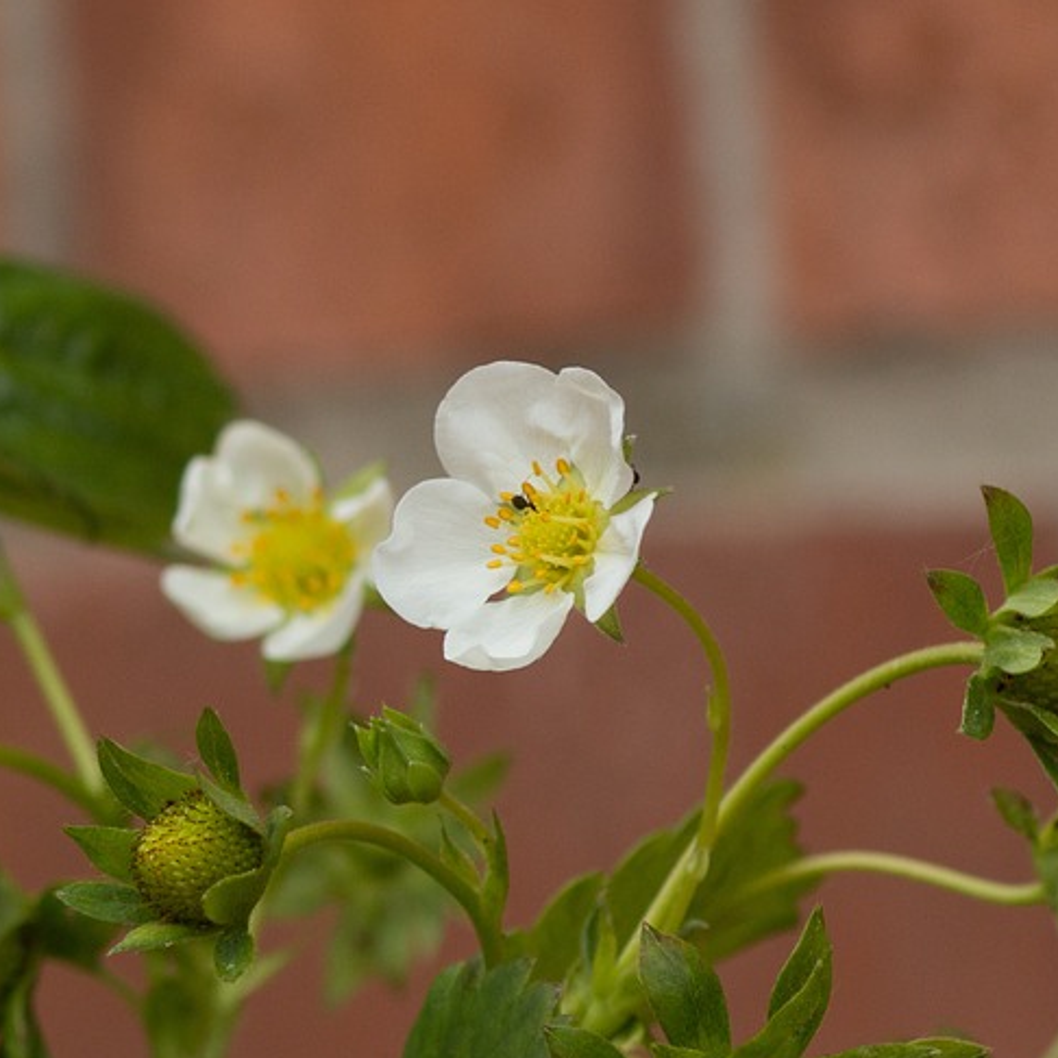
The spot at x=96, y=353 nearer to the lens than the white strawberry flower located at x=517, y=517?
no
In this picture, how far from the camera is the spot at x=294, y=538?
Depth: 34.3 cm.
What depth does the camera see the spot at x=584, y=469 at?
Depth: 30.0 cm.
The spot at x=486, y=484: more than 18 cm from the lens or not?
yes
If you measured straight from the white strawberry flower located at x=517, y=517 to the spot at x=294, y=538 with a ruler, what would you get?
My estimate is 3.8 cm.
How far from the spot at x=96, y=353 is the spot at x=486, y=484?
~9.0 cm
